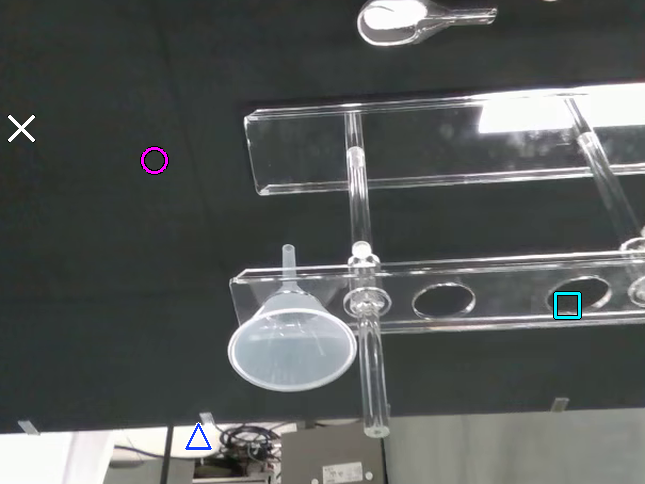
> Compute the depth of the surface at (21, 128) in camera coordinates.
59.5 cm
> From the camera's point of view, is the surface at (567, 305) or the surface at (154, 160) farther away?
the surface at (154, 160)
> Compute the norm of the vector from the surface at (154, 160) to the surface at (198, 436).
191.2 cm
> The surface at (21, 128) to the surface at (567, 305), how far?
49.3 cm
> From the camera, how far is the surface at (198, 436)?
234.5 cm
